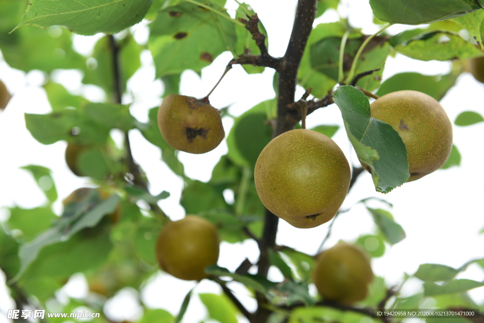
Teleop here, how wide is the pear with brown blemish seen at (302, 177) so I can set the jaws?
76 mm
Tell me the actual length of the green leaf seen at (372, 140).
87 mm
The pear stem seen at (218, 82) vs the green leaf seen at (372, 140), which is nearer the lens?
The green leaf
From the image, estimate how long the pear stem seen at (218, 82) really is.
43 mm
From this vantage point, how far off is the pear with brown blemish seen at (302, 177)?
407 mm
